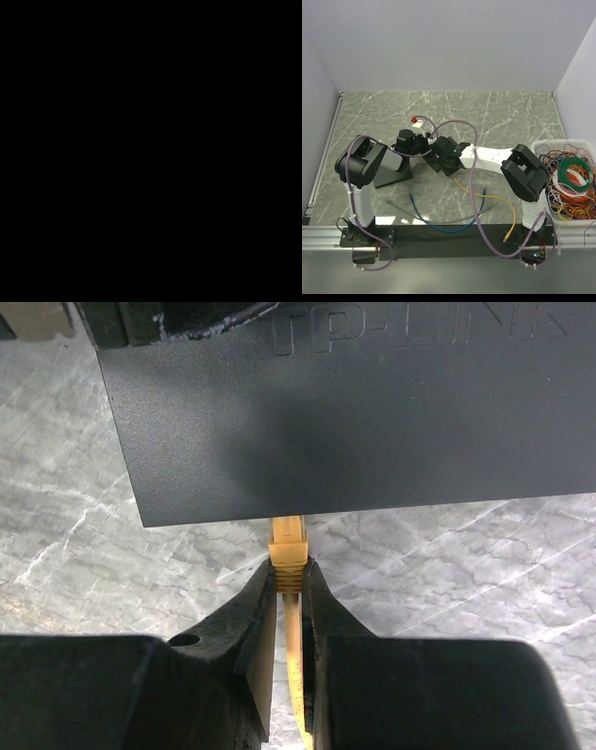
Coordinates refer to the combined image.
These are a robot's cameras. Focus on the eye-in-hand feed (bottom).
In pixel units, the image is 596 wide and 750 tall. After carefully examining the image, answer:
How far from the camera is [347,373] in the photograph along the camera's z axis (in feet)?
0.322

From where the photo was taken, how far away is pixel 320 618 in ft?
0.288

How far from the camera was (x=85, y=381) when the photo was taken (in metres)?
0.119

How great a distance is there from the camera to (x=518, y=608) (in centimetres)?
16.4

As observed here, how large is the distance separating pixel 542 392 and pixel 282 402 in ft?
0.226

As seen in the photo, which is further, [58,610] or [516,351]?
[58,610]

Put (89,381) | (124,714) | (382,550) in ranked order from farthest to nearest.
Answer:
(382,550), (89,381), (124,714)

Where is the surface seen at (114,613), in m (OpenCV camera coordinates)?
(-0.076, 0.036, 0.160)

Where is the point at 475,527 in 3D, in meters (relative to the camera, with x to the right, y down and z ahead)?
(0.069, 0.000, 0.146)

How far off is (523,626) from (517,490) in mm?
86

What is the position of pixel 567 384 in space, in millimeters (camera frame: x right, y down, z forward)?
(71, -37, 98)

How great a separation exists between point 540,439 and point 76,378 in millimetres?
140

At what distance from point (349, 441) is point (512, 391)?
4.4cm

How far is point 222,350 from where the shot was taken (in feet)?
0.317

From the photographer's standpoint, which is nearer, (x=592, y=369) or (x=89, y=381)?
(x=592, y=369)

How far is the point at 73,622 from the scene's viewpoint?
16.1 cm

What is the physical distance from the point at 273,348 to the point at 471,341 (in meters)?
0.050

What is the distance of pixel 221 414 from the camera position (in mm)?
104

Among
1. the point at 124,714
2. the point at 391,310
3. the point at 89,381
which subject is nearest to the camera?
the point at 124,714

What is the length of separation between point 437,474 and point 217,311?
0.246 feet

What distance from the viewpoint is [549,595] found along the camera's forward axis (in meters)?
0.161

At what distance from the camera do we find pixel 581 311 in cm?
9.2

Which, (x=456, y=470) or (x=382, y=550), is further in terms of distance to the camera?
(x=382, y=550)
